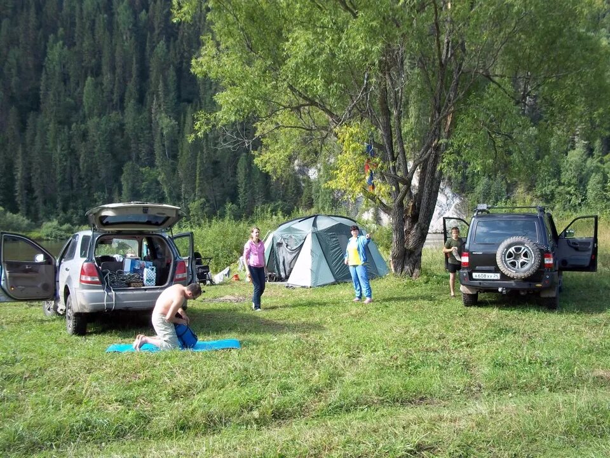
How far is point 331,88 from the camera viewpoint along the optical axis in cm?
1092

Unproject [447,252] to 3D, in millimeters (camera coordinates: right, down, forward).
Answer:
(2929, 476, 10516)

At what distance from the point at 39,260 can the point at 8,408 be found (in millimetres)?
4261

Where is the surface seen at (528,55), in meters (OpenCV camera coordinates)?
(5.33, -4.12, 12.18)

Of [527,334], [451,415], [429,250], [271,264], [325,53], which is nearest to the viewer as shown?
[451,415]

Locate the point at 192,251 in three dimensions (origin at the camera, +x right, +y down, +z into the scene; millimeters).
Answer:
(-1829, 366, 8305)

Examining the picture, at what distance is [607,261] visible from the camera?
584 inches

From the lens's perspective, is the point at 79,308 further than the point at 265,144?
No

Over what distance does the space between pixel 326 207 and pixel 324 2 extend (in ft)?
93.9

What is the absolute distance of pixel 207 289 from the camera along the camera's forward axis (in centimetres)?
1330

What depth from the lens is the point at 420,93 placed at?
12836 mm

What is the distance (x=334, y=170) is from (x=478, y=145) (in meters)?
3.27

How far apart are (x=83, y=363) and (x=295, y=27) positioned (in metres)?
8.65

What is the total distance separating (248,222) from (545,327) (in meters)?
17.7

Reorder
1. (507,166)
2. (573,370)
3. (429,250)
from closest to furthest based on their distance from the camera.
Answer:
(573,370)
(507,166)
(429,250)

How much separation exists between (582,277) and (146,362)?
11.6 meters

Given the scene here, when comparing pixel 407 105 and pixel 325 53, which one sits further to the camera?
pixel 407 105

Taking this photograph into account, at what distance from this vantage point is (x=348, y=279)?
1409cm

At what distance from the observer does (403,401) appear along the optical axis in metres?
4.66

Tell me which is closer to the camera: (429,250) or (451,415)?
(451,415)

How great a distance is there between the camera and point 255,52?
12.3 m

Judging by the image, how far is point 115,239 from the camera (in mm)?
8125

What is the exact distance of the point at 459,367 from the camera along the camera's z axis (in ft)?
18.1
